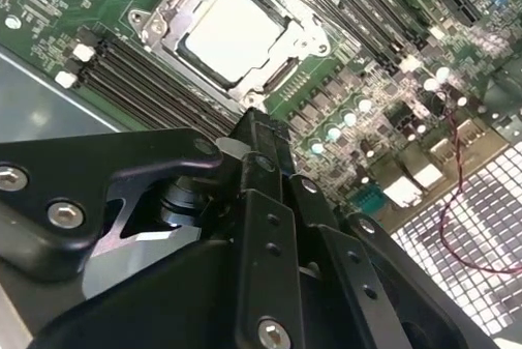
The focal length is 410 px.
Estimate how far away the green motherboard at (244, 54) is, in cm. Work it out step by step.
True size ≈ 30.5 cm
Edges: (13, 54), (512, 54)
Size in the image = 512 - 13 = 499 px
Distance from the camera = focal length · true size / size in the image = 410 · 30.5 / 499 = 25.1 cm
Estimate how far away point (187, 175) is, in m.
0.108
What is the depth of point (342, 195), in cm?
30.8
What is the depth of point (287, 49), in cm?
23.9
